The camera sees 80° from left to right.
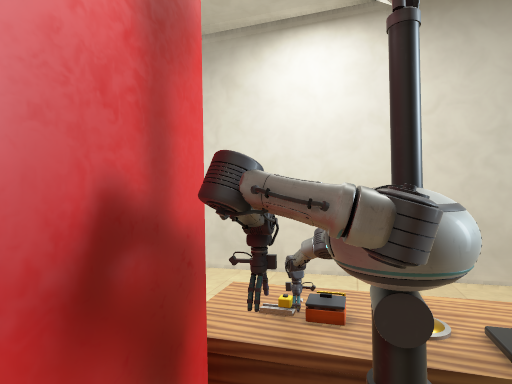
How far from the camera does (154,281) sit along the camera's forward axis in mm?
583

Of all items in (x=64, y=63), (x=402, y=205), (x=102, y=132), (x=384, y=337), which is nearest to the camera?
(x=402, y=205)

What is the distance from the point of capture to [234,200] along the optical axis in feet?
1.392

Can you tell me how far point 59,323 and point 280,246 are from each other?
4536 mm

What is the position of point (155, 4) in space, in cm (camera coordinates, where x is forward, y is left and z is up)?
(60.3, 19.9, 37.1)

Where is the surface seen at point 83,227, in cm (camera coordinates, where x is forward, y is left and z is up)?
(43.2, 24.5, -5.0)

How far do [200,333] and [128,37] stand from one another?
66.1 cm

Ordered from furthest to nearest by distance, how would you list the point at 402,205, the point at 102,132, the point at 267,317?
the point at 267,317 → the point at 102,132 → the point at 402,205

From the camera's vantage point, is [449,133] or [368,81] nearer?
[449,133]

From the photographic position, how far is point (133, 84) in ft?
1.764

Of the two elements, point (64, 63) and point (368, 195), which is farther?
point (64, 63)

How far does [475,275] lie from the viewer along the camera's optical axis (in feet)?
13.212

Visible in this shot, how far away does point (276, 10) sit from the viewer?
4.585 metres

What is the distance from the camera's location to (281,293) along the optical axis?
4.688 feet

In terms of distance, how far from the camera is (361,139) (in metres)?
4.460

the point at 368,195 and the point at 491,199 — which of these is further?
the point at 491,199

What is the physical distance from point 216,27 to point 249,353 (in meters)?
5.221

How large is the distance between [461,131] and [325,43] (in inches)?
90.14

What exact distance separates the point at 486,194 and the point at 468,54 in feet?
6.139

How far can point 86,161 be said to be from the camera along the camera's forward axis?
440 mm

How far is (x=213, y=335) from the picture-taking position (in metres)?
1.017

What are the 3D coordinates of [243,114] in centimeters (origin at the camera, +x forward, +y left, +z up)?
(501.9, 20.6, 127.7)

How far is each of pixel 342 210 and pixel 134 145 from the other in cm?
37.4
